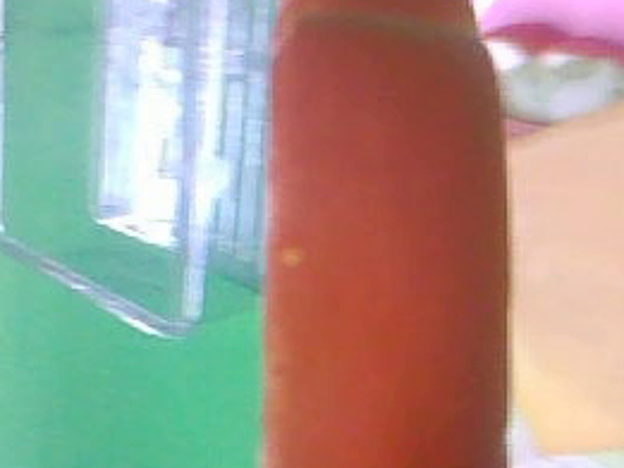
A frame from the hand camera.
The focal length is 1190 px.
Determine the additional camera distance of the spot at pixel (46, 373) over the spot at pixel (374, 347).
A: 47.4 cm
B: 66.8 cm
A
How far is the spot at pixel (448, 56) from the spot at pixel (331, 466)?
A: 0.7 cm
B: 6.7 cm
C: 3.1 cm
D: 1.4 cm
C
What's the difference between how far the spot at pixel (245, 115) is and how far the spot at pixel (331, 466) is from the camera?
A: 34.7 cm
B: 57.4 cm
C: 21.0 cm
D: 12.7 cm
A
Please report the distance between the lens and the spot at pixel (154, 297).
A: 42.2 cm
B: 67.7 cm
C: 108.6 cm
A
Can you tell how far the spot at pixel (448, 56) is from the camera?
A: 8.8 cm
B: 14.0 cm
A
